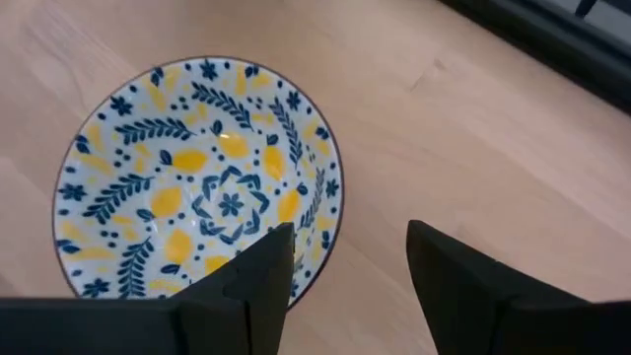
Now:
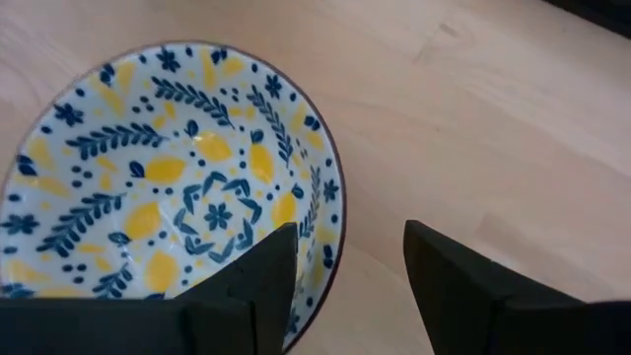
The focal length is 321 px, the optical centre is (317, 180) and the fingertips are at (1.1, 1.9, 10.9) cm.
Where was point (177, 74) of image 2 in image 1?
[214, 82]
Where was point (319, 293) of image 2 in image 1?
[316, 268]
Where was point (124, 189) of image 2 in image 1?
[153, 173]
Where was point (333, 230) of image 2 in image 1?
[332, 219]
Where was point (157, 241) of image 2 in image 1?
[176, 220]
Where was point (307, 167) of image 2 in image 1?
[313, 168]
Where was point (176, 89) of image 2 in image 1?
[210, 93]
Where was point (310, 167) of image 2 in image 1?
[316, 168]
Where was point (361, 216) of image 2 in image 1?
[354, 213]
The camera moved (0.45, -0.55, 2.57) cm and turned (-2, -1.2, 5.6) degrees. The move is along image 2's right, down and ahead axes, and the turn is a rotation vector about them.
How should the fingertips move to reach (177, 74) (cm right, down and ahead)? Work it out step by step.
Match in image 1: (214, 82)
Lens distortion: small
Corrected for the turn = (214, 82) rotated by (2, 1.2, -5.6) degrees = (211, 81)
Disparity in x = 211 - 177 = 34 px
Pixels from centre = 211 - 317 = -106 px
Depth = (focal length × move right - pixels from centre × move ahead) / disparity = (321 × 0.45 - (-106) × 2.57) / 34 = (144.45 - (-272.42)) / 34 = 416.87 / 34 = 12.3 cm
Right of the camera = (x - centre x) × depth / focal length = (177 - 317) × 12.3 / 321 = -5.4 cm
Down from the camera = (y - centre y) × depth / focal length = (74 - 180) × 12.3 / 321 = -4.1 cm
Offset = (right, down, depth) - fingertips = (-5.4, -4.1, 12.3) - (1.1, 1.9, 10.9) = (-6.5, -6.0, 1.4) cm
If I closed now, would that point be between the fingertips? no
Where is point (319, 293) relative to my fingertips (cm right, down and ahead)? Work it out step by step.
Match in image 1: (316, 268)
Lens distortion: small
Corrected for the turn = (316, 268) rotated by (2, 1.2, -5.6) degrees = (331, 255)
Disparity in y = 255 - 293 = -38 px
Pixels from centre = 255 - 180 = 75 px
Depth = (focal length × move down - pixels from centre × move ahead) / disparity = (321 × (-0.55) - 75 × 2.57) / (-38) = (-176.55 - 192.75) / (-38) = -369.3 / (-38) = 9.7 cm
Right of the camera = (x - centre x) × depth / focal length = (319 - 317) × 9.7 / 321 = 0.1 cm
Down from the camera = (y - centre y) × depth / focal length = (293 - 180) × 9.7 / 321 = 3.4 cm
Offset = (right, down, depth) - fingertips = (0.1, 3.4, 9.7) - (1.1, 1.9, 10.9) = (-1.0, 1.5, -1.2) cm
If I closed now, would that point be between the fingertips? maybe
